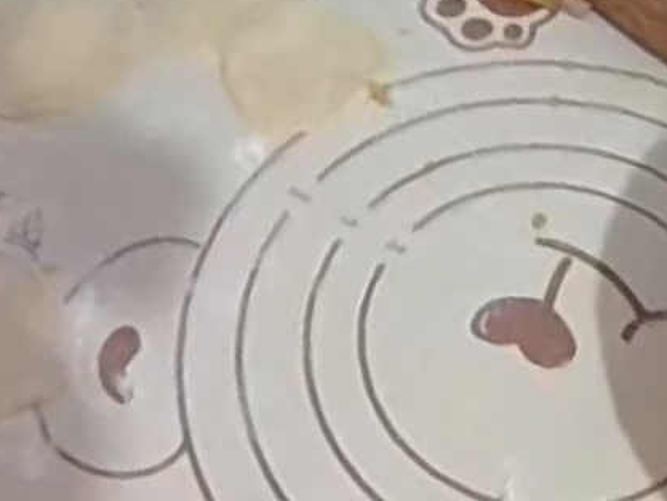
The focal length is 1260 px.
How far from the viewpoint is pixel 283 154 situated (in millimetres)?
444

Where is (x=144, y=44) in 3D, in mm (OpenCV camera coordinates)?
(-71, -78, 484)

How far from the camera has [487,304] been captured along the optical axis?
40.5 centimetres

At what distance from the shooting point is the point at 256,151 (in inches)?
17.59

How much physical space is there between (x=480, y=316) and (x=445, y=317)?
0.037 ft

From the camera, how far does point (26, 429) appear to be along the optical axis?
0.39 m

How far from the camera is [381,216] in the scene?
1.405 ft

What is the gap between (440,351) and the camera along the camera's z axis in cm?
39.8

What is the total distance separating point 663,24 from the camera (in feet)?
1.47

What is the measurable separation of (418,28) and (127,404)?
18.2cm

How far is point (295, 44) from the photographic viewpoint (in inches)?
18.78

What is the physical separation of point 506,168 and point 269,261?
89mm

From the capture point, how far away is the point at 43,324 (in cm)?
41.4

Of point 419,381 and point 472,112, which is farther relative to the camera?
point 472,112

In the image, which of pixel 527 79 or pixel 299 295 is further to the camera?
pixel 527 79

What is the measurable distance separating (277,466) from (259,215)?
0.09 m

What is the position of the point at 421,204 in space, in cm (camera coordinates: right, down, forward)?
(3.0, -1.6, 43.0)

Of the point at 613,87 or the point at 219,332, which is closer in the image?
the point at 219,332

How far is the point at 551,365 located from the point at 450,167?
86mm

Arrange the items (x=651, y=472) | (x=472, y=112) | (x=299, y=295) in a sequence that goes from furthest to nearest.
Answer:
(x=472, y=112), (x=299, y=295), (x=651, y=472)

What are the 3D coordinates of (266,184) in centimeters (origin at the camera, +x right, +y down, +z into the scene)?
(-2.3, -2.3, 43.7)

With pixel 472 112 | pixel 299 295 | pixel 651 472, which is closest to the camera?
pixel 651 472

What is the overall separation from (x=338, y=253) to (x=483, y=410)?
76mm
